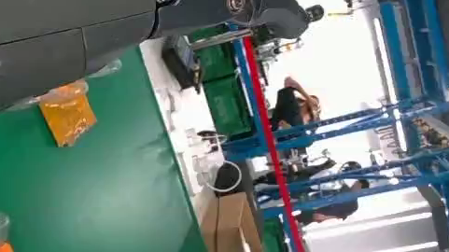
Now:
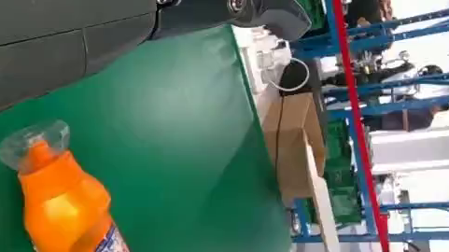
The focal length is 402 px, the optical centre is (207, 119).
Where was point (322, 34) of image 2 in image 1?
[250, 136]
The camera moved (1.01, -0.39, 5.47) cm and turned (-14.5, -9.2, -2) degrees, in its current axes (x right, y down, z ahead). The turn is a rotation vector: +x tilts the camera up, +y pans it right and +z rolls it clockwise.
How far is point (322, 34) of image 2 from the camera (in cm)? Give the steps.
In image 1: (250, 136)
Lens distortion: small
With the camera's turn undone = (250, 136) rotated by (14.5, 9.2, 2) degrees = (320, 34)
Disparity in x = 320 - 322 = -2 px, too small to triangulate
Depth ≈ 252.3 cm
